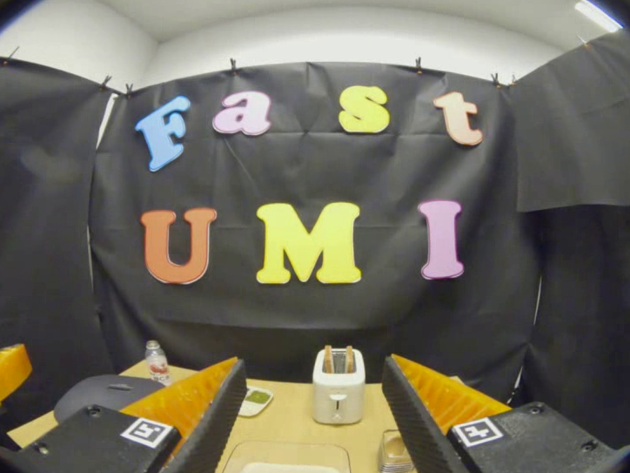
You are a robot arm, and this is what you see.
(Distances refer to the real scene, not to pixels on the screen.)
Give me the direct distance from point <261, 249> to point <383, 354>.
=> 61.4 cm.
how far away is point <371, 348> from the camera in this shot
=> 91.1 cm.
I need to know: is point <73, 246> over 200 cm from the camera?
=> Nope.
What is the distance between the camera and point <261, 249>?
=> 97.6 cm.
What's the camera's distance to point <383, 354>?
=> 90.8 cm.
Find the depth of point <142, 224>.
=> 93.8 cm.
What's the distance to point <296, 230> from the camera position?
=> 98.7 cm.
